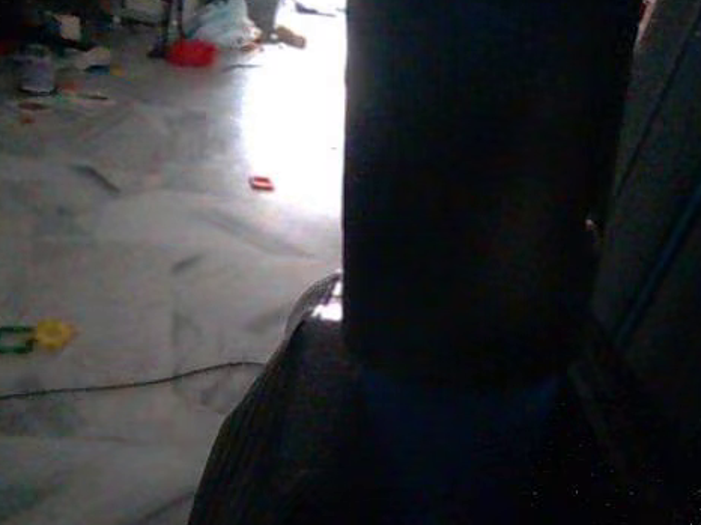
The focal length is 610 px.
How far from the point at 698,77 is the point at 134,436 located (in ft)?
3.161

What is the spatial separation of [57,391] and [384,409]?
1.173 metres

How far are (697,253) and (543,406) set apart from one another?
1.737 ft

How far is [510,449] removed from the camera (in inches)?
2.56

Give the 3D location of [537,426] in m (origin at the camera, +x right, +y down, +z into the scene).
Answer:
(0.020, 0.018, 0.065)

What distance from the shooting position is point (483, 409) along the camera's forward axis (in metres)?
0.062

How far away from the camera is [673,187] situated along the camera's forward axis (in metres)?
0.494

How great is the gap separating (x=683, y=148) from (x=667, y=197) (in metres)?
0.044

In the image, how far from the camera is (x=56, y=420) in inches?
41.10

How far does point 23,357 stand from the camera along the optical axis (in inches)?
45.37

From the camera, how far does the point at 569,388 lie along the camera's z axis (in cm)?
6.6

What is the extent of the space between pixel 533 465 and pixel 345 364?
0.077 feet

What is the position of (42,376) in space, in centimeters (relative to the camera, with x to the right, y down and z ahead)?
(-55.0, 20.5, 112.2)

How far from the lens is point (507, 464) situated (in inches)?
2.58

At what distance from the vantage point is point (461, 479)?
6.5cm

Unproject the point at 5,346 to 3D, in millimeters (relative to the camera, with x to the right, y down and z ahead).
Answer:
(-641, 157, 1166)

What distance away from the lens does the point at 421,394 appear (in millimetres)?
62
